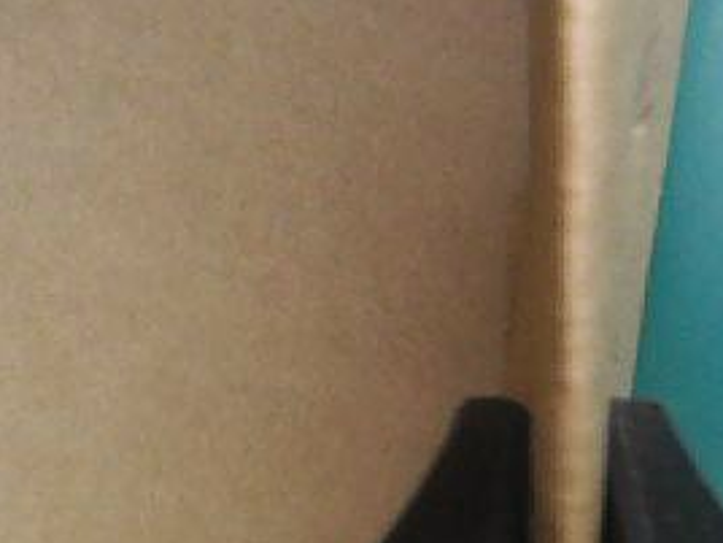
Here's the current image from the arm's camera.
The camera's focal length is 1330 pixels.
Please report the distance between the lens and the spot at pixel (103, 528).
21.4cm
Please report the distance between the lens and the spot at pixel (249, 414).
20.5cm
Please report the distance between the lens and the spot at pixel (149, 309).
20.7cm
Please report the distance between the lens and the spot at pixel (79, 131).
20.7cm
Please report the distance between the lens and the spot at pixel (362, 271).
19.6cm
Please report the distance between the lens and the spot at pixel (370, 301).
19.6cm
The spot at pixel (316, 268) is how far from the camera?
19.8cm
